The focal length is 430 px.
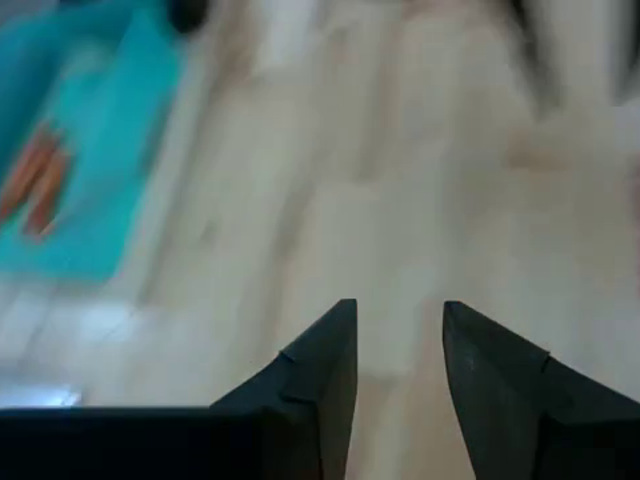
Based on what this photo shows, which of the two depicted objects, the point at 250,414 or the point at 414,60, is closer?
the point at 250,414

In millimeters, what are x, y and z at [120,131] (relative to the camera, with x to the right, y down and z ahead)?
(-158, -87, 363)

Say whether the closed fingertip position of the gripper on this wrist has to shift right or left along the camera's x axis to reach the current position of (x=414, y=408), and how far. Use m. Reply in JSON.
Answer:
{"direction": "right", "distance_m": 0.033}

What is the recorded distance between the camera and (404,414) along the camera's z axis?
24.2 centimetres

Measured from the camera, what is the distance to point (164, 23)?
0.401m

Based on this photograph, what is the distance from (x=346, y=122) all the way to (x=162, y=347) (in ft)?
0.708

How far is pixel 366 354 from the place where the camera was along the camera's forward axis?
26.3 cm

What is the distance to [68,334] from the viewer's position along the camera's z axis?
1.181 ft

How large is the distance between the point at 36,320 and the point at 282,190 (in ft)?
0.771

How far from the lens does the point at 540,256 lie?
0.243 m

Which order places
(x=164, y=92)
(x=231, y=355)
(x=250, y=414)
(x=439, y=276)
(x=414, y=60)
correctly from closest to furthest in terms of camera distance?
(x=250, y=414) < (x=439, y=276) < (x=231, y=355) < (x=414, y=60) < (x=164, y=92)

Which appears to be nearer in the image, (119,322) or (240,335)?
(240,335)

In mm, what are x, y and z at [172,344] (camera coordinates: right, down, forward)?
(-104, 75, 319)

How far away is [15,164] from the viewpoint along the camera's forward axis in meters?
0.462

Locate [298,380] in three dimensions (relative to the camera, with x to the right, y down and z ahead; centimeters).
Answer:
(-0.3, 2.1, 6.5)

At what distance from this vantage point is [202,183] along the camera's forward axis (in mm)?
368

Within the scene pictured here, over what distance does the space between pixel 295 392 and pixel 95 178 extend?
0.417 meters

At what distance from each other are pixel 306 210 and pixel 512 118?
6.21 inches

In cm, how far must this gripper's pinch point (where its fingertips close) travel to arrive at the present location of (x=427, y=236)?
17.6

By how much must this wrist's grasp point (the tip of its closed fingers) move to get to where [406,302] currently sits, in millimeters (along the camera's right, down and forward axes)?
(33, 18, 157)

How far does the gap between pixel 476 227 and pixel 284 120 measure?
18.3 centimetres

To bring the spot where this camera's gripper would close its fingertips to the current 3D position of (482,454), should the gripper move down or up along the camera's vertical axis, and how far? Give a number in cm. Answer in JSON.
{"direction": "down", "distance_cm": 2.0}

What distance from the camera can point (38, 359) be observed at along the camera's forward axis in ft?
1.186

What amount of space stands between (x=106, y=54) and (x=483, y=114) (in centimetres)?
39.5

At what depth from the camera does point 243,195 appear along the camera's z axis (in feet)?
1.136

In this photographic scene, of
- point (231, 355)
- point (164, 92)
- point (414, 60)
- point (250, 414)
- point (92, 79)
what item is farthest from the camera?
point (92, 79)
